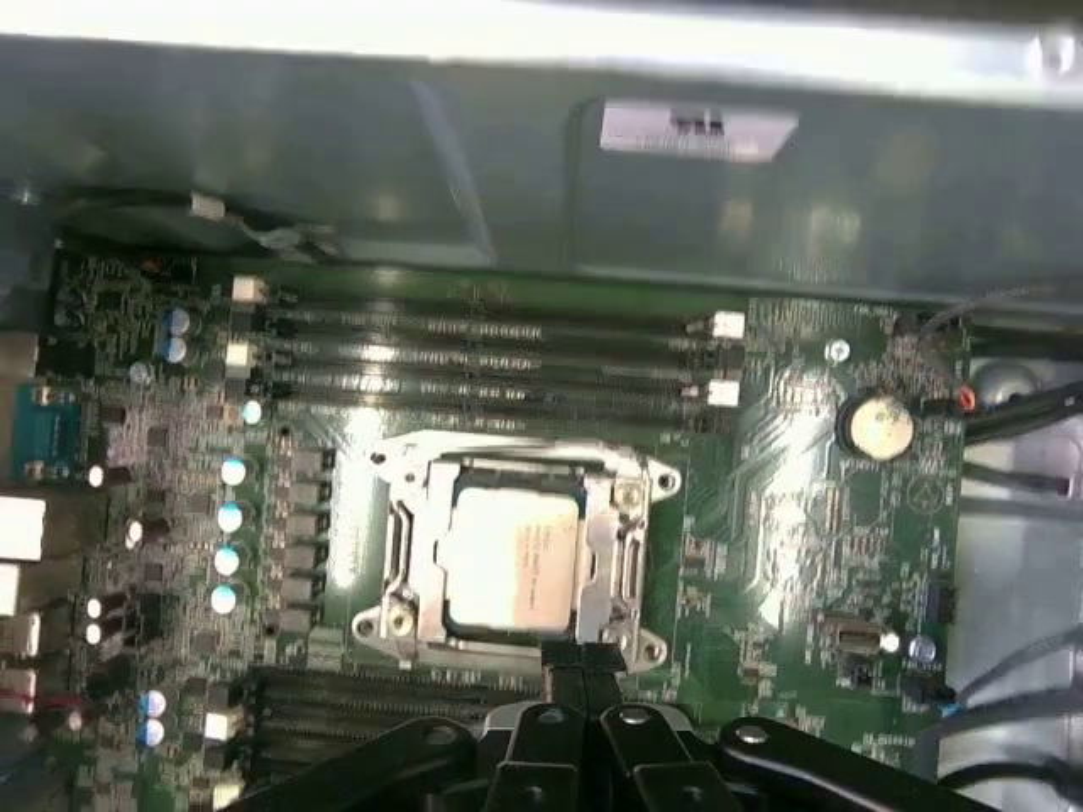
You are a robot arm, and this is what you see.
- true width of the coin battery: 2.4cm.
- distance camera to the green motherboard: 21.9cm.
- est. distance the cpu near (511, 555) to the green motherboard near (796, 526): 9.4cm.
